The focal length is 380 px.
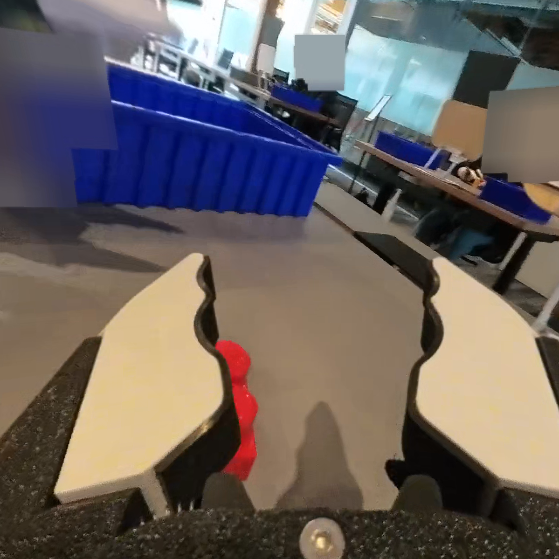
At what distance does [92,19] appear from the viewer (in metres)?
0.171

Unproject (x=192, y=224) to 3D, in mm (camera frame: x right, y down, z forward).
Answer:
(-92, -60, 430)

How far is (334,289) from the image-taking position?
0.393m

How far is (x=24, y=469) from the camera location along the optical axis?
2.59 inches

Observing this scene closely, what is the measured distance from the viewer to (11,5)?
0.552 feet

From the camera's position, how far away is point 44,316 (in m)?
0.246

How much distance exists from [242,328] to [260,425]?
0.089m

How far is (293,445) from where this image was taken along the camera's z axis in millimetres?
208

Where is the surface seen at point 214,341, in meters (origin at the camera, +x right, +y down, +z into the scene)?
(-0.019, 0.019, 0.116)

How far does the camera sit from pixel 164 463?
0.064m

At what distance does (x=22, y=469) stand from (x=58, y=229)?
317 millimetres

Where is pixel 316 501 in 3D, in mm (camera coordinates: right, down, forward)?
(20, 110, 182)

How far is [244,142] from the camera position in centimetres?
44.0

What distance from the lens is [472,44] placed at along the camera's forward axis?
400.9 cm

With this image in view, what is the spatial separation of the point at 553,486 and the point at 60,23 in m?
0.226

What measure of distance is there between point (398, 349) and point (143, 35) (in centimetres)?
28.3

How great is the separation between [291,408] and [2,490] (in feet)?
0.600
